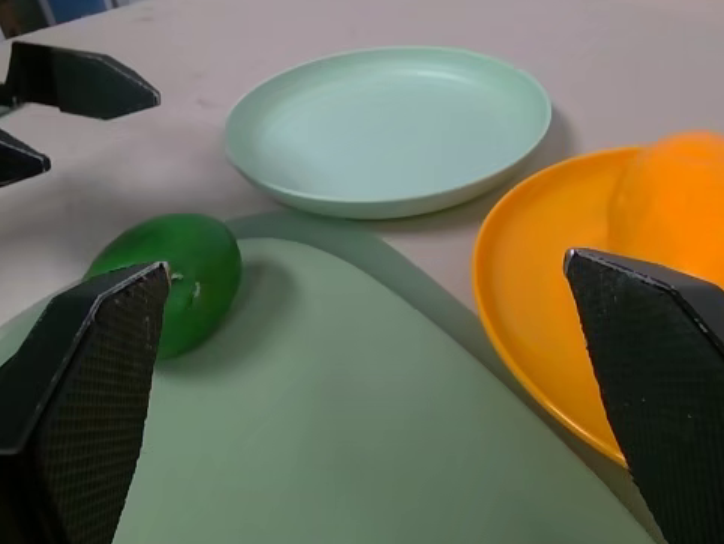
Input: As seen in the photo, which lies farther from the camera: pixel (254, 307) or pixel (239, 134)?
Output: pixel (239, 134)
Input: Looking at this photo, what's the depth of pixel (176, 380)? Give it in centimetres.
Output: 23.6 centimeters
Input: Pixel (51, 459) or pixel (497, 337): which one is nearer the camera?
Output: pixel (51, 459)
